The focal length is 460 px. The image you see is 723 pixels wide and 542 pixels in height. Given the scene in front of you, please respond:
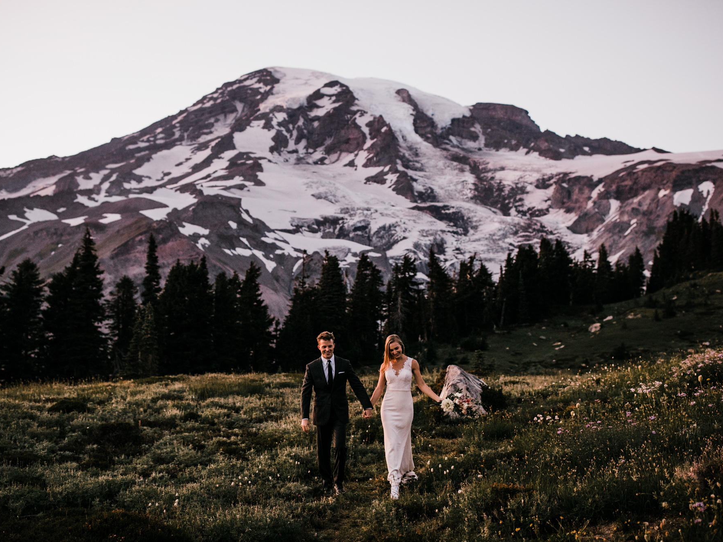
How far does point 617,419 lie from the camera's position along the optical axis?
31.1ft

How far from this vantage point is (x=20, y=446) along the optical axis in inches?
433

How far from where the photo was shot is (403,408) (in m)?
8.63

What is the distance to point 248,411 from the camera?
15754 millimetres

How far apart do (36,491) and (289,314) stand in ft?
206

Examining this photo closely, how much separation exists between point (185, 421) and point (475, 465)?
9.29 meters

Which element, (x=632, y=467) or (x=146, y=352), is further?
(x=146, y=352)

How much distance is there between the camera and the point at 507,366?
44683mm

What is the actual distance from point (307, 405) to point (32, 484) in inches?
207

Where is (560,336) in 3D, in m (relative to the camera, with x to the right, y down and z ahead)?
(23.89, 7.92, 54.80)

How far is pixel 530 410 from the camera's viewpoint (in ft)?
43.2

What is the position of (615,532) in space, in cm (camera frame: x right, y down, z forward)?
(298, 308, 533)

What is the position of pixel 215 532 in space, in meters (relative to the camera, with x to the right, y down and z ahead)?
(-2.18, 3.93, 6.91)

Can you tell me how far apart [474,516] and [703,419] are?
14.7 feet

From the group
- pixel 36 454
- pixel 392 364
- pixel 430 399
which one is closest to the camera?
pixel 392 364

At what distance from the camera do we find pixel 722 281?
170 ft

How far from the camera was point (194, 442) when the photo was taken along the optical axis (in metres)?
12.1

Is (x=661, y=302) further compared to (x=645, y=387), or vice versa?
(x=661, y=302)

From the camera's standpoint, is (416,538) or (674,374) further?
(674,374)

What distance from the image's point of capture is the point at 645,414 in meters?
9.29

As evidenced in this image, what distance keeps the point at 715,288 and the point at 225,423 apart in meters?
56.2

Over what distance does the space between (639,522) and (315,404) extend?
5690mm

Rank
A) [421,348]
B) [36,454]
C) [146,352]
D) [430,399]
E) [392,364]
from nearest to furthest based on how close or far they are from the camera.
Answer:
1. [392,364]
2. [36,454]
3. [430,399]
4. [146,352]
5. [421,348]
